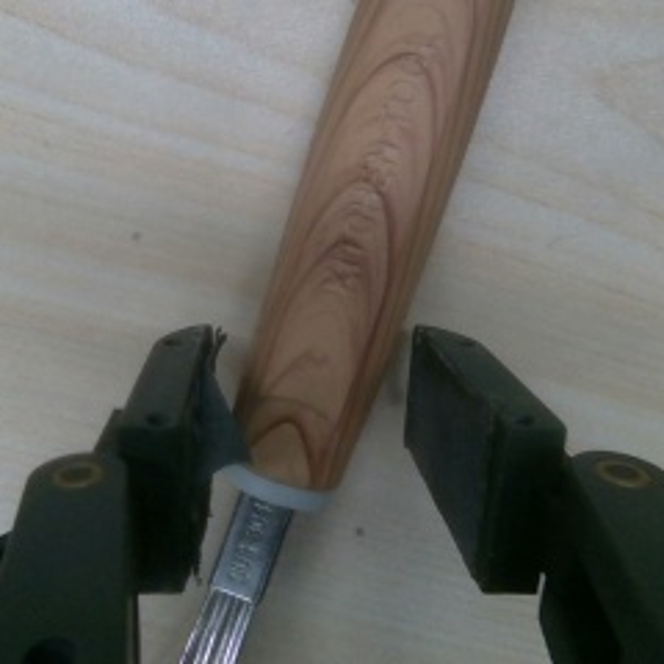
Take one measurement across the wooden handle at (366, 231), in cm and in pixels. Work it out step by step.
Physical size ≈ 1.9 cm
Edge pixels: (295, 208), (424, 251)
Size in the image = √((424 − 295)² + (251 − 208)²) = 136 px
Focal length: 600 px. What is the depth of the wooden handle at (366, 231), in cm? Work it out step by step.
Distance from the camera = focal length × physical size / size in the image = 600 × 1.9 / 136 = 8.4 cm
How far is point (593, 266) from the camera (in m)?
0.115
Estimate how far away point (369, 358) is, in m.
0.087
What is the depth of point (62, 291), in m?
0.121
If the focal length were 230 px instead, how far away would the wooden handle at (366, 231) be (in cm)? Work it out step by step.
Distance from the camera = focal length × physical size / size in the image = 230 × 1.9 / 136 = 3.2 cm
